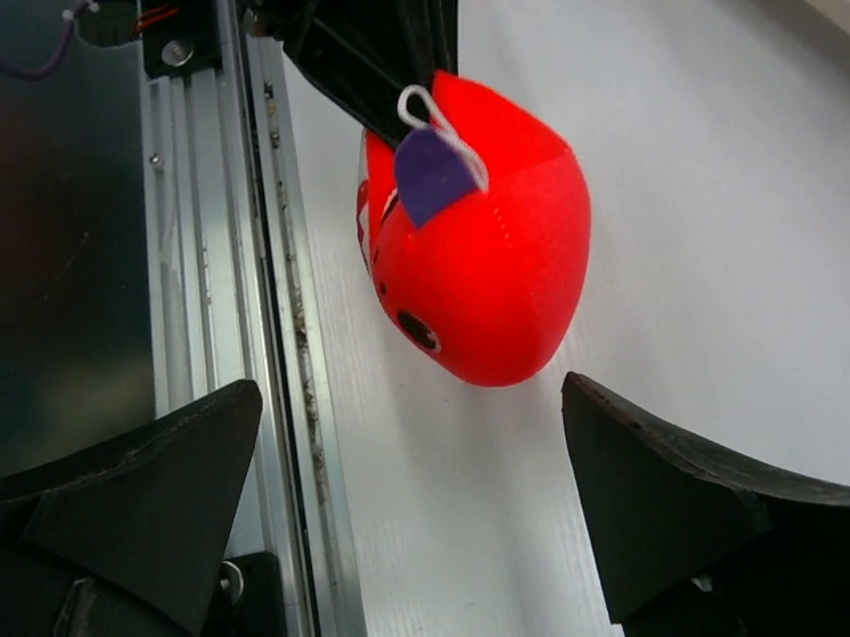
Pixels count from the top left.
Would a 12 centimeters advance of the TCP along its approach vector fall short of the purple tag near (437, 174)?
No
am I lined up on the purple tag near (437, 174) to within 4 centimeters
Yes
